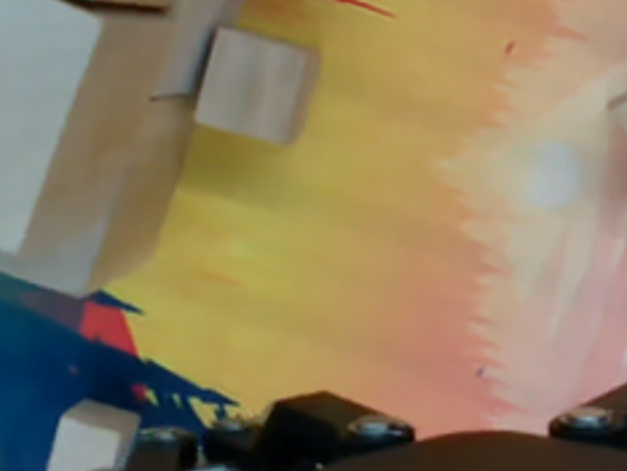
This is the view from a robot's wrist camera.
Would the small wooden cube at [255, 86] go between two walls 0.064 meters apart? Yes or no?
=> Yes
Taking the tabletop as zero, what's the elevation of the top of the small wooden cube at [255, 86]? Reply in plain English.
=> Its top is 0.03 meters up.
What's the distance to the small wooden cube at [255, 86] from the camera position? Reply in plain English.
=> The depth is 0.37 meters.
